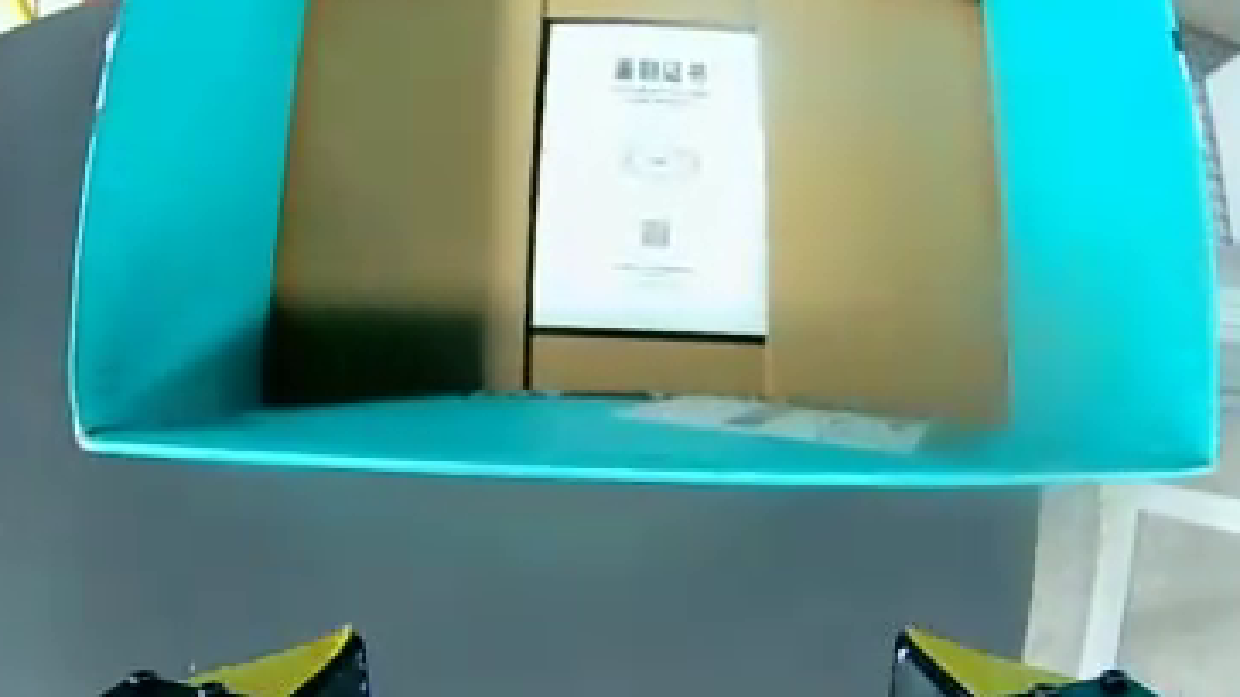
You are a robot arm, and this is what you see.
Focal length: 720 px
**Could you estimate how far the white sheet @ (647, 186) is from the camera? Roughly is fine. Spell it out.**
thirty-five centimetres

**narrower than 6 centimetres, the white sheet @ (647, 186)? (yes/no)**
no

